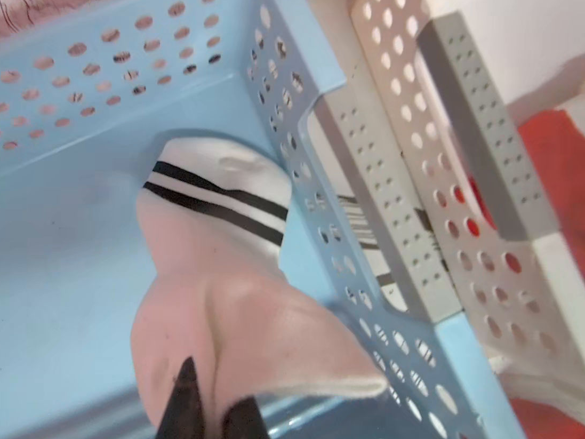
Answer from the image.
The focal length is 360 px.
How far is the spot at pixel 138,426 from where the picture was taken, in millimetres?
181 millimetres, roughly.
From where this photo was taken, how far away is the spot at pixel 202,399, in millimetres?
Somewhere near 80 millimetres.
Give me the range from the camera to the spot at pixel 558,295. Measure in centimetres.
About 13.8 centimetres.
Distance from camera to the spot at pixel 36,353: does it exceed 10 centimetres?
Yes
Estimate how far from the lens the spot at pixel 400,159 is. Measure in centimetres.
It's roughly 21.9 centimetres from the lens.
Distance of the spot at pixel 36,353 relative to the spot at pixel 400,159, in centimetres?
My estimate is 22.2 centimetres.
